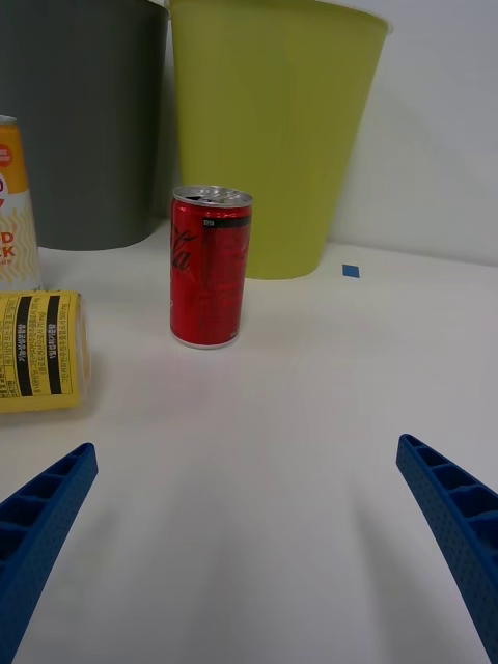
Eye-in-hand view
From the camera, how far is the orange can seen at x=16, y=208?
0.278 m
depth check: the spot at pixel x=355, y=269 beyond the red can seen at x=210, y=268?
yes
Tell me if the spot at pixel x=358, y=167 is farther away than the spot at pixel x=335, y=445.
yes
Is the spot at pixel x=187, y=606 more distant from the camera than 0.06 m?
yes
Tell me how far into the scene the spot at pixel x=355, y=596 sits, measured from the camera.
0.157 m
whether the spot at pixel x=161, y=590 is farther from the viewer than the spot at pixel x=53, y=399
no
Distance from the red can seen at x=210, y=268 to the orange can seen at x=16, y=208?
0.144 m
